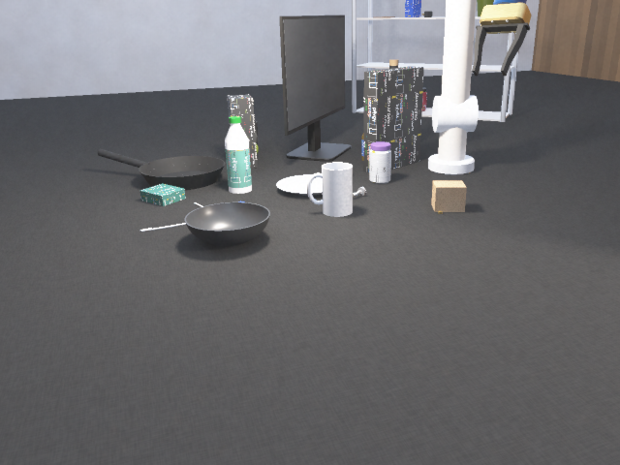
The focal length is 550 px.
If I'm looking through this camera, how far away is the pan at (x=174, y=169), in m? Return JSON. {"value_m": 1.69}
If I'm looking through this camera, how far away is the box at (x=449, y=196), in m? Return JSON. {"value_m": 1.29}
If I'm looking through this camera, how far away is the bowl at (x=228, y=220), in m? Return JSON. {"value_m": 1.24}
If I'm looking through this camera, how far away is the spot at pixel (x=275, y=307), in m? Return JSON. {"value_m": 0.90}
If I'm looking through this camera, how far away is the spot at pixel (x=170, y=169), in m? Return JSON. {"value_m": 1.69}
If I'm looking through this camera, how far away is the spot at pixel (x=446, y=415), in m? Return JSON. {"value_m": 0.65}
